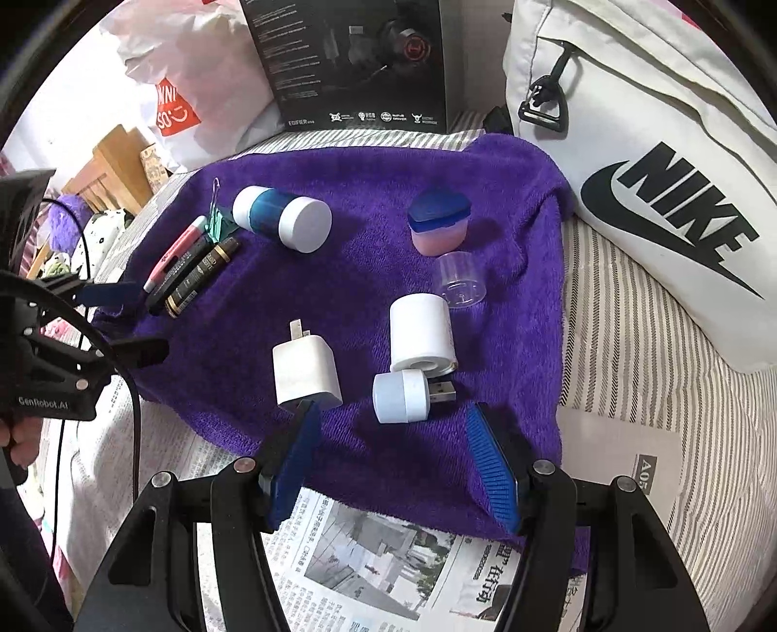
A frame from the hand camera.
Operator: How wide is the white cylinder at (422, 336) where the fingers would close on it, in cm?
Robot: 2.8 centimeters
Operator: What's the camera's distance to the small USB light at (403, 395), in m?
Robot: 0.123 meters
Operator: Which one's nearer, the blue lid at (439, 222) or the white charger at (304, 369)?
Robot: the white charger
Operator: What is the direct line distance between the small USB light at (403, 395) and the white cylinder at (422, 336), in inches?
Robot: 1.0 inches
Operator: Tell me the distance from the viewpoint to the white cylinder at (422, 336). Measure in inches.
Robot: 4.9 inches
